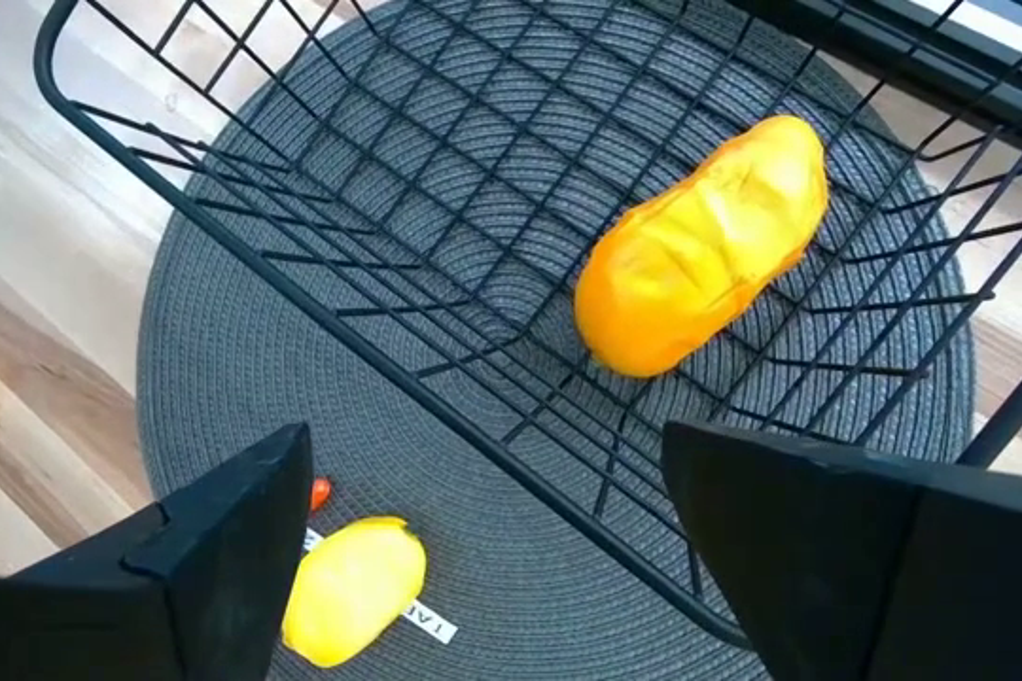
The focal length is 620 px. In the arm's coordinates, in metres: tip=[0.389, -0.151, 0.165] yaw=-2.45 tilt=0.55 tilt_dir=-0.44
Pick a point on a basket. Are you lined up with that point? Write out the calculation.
Basket: at (424, 182)
Where the gripper would land: (554, 433)
Error right in the image ≈ -0.058 m
Error up in the image ≈ 0.120 m
Image right, in the arm's axes = (cos(yaw), sin(yaw)) = (cos(-2.45), sin(-2.45)) = (-0.770, -0.638)
Image up, in the arm's axes = (-sin(yaw), cos(yaw)) = (0.638, -0.770)
Move = error right × image right + error up × image up = -0.058 × (-0.770, -0.638) + 0.120 × (0.638, -0.770) = (0.121, -0.055) m
Target = tip + move = (0.389, -0.151) + (0.121, -0.055) = (0.510, -0.206) m
Distance to move = √(0.121² + (-0.055)²) = 0.133 m
Lined up (within 0.02 m)? 0.133 ≥ 0.02, so no
